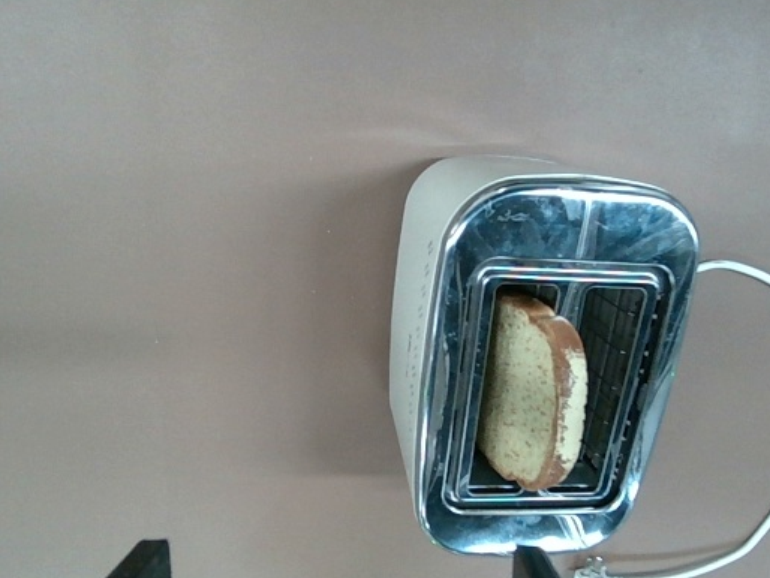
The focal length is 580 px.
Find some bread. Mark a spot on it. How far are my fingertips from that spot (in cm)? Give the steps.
Where the fingertips would meet: at (347, 556), depth ≈ 16.4 cm
Bread: at (537, 373), depth ≈ 31.3 cm
Ahead = object depth - fingertip depth = 31.3 - 16.4 = 14.9 cm
Right of the fingertips ≈ 9.2 cm
Down from the fingertips ≈ -4.5 cm
Total distance = sqrt(ahead^2 + right^2 + down^2) = sqrt(14.9^2 + 9.2^2 + (-4.5)^2) = 18.1 cm
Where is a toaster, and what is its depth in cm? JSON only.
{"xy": [599, 246], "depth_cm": 31.2}
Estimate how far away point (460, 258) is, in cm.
30.7
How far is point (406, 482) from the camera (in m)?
0.576
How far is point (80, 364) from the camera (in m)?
0.495
